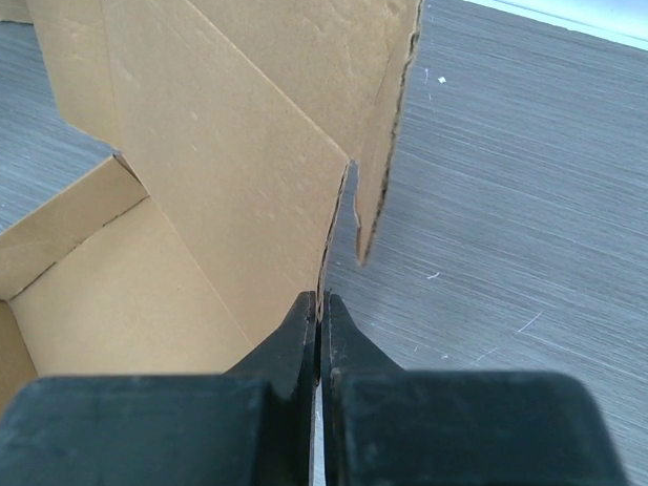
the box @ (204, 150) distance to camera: 21.9 cm
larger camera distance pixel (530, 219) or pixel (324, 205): pixel (530, 219)
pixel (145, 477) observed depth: 2.9 cm
